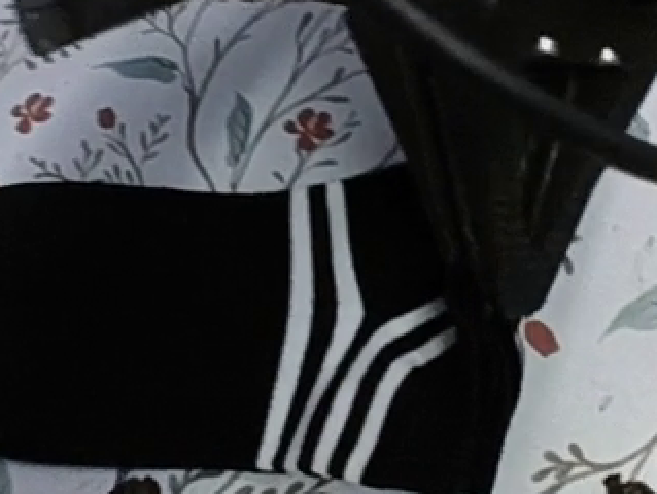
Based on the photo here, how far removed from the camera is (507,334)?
16.4cm

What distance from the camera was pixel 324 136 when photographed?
8.15 inches

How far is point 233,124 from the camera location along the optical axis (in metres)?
0.21

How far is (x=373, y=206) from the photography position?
0.19 m

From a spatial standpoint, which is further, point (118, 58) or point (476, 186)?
point (118, 58)

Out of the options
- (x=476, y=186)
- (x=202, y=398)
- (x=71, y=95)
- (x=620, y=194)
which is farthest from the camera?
(x=71, y=95)

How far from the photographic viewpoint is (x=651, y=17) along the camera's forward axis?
142 mm

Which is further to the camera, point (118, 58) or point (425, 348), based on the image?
point (118, 58)

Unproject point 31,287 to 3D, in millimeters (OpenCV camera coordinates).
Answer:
(-81, 12, 182)

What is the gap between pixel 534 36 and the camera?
0.12 metres

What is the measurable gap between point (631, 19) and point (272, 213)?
10.6cm

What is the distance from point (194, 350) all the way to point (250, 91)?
0.292 feet

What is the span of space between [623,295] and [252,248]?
9.9 cm

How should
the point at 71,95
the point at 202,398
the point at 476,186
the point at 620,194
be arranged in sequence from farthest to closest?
the point at 71,95, the point at 620,194, the point at 202,398, the point at 476,186

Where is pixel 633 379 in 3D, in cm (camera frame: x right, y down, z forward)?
(7.5, 3.5, 16.2)

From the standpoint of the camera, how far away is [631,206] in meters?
0.19

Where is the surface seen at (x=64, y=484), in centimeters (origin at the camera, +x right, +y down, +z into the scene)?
(-6.4, 5.9, 15.8)

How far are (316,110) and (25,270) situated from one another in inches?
3.89

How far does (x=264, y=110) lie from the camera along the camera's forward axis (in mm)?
214

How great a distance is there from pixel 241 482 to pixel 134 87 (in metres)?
0.13

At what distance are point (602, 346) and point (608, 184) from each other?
0.168ft

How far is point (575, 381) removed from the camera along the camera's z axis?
164 mm

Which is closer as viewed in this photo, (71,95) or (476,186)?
(476,186)
